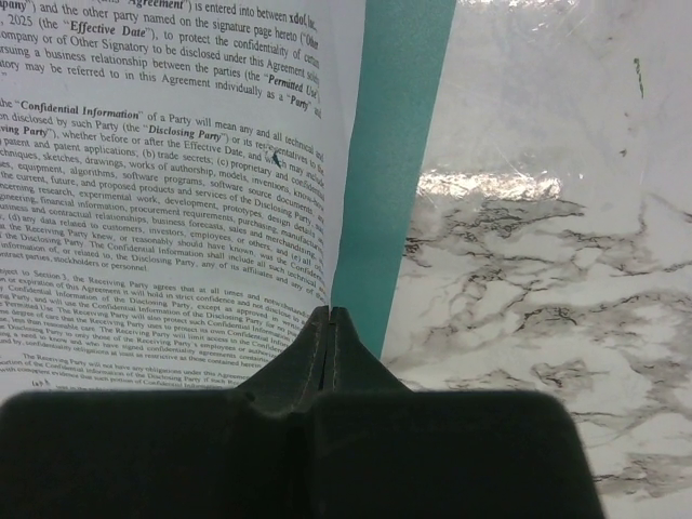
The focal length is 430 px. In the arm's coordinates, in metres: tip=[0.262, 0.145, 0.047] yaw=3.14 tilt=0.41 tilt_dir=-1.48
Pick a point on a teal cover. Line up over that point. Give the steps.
Teal cover: at (407, 31)
Going straight down, the gripper lands at: (337, 275)
Gap right in the image ≈ 0.025 m
Gap up in the image ≈ 0.090 m
Image right, in the arm's axes = (cos(yaw), sin(yaw)) = (cos(3.14), sin(3.14)) = (-1.000, 0.002)
Image up, in the arm's axes = (-sin(yaw), cos(yaw)) = (-0.002, -1.000)
Move = gap right × image right + gap up × image up = 0.025 × (-1.000, 0.002) + 0.090 × (-0.002, -1.000) = (-0.025, -0.090) m
New position = tip + move = (0.262, 0.145) + (-0.025, -0.090) = (0.237, 0.055) m
Distance to move = √((-0.025)² + (-0.090)²) = 0.093 m
Lined up before the move (within 0.02 m)? 0.093 ≥ 0.02, so no
